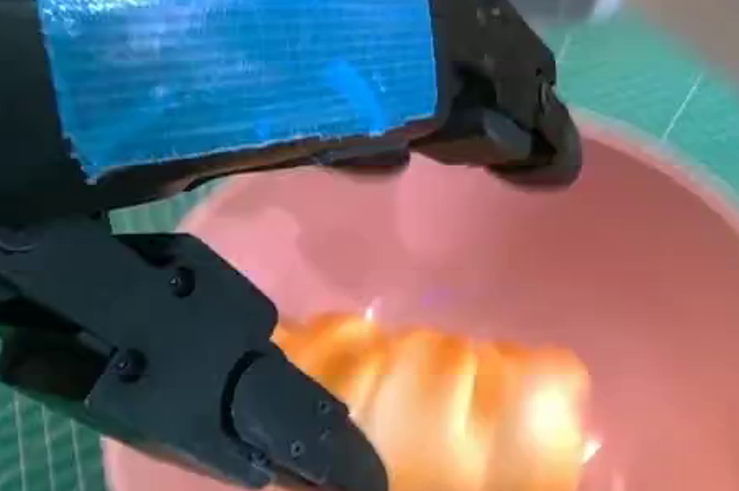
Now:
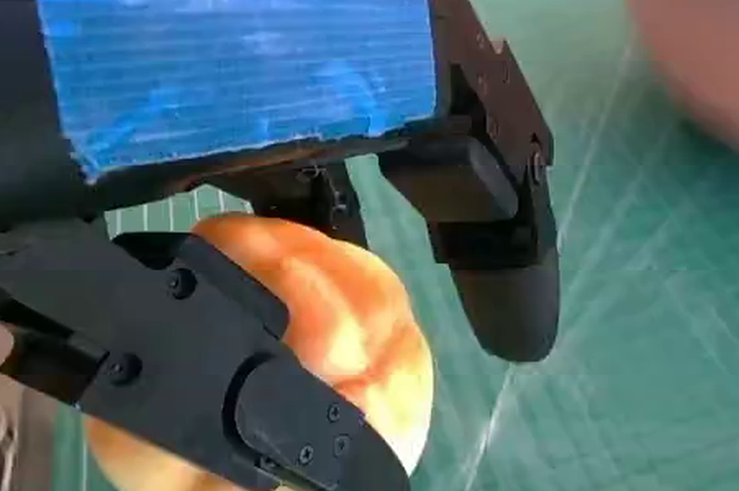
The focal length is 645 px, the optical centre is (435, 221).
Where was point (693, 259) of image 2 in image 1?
out of view
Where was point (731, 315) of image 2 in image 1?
out of view
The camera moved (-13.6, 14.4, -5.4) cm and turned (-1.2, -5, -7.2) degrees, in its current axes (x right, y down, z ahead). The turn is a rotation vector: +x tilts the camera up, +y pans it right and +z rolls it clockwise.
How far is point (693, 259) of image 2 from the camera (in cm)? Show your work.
Same point in image 1: out of view, so can't triangulate
Estimated depth ≈ 24.3 cm
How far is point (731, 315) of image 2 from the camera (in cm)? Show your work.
Same point in image 1: out of view, so can't triangulate
Estimated depth ≈ 22.6 cm
